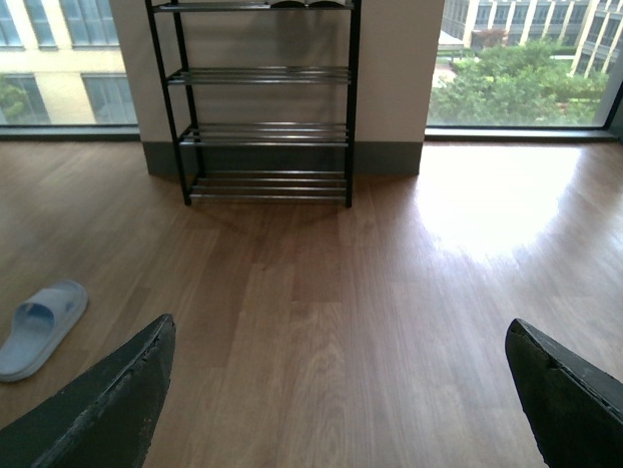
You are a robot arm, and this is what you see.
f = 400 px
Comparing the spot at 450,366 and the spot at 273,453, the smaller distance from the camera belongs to the spot at 273,453.
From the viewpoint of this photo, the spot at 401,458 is 0.572 m away.
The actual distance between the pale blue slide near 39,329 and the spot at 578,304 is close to 1.092 m.
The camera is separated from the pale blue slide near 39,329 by 0.756 m.
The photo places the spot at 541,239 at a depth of 1.053 m.
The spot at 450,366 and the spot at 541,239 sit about 0.549 m from each other.
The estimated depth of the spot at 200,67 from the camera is 1.191 m.
